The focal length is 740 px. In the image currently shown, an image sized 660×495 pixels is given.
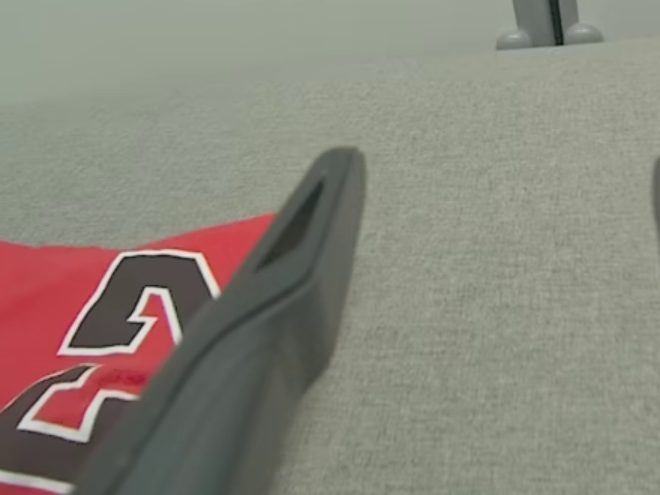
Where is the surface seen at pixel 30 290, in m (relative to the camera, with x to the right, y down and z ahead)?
(-0.102, 0.013, 0.294)

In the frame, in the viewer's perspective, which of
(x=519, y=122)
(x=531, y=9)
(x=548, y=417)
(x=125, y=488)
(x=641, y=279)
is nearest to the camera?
(x=125, y=488)

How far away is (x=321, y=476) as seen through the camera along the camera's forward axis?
0.776 ft

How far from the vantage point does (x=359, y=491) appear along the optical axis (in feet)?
0.748

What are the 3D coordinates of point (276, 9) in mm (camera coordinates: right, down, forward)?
(-60, -257, 801)

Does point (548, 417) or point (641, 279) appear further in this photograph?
point (641, 279)

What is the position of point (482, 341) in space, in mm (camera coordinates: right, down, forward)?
(51, 32, 251)

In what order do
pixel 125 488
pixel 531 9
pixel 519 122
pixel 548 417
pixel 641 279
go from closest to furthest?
pixel 125 488 → pixel 548 417 → pixel 641 279 → pixel 519 122 → pixel 531 9

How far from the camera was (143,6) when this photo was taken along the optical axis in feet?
2.826

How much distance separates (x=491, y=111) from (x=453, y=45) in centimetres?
40.7

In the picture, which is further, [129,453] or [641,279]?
[641,279]

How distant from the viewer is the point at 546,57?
417mm

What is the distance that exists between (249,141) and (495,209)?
16.7cm

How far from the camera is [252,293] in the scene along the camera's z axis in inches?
3.40

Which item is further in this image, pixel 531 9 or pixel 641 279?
pixel 531 9

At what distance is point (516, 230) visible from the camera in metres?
0.287

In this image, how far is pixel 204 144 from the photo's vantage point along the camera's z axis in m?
0.432

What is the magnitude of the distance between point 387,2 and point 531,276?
21.64 inches

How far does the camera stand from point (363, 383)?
25.7 centimetres

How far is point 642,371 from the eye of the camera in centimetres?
22.0

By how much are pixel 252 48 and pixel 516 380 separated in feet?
2.233

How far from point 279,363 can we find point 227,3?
792mm

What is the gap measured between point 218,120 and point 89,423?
0.860 feet
